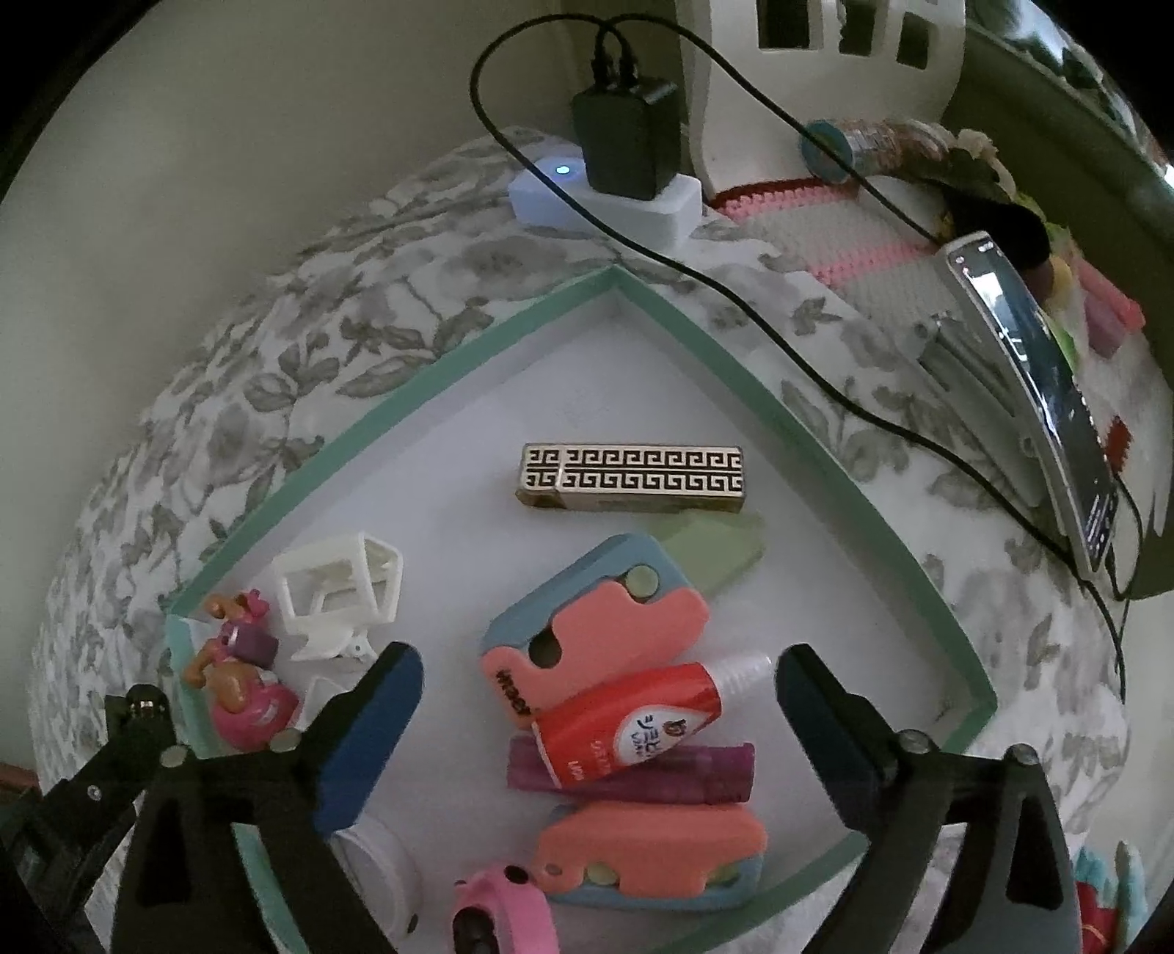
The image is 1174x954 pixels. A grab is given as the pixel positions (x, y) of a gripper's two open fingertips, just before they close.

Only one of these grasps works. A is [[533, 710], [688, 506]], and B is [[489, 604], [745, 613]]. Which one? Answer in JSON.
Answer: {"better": "B", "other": "too_narrow"}

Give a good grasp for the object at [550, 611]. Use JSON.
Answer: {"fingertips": [[490, 596], [745, 616]]}

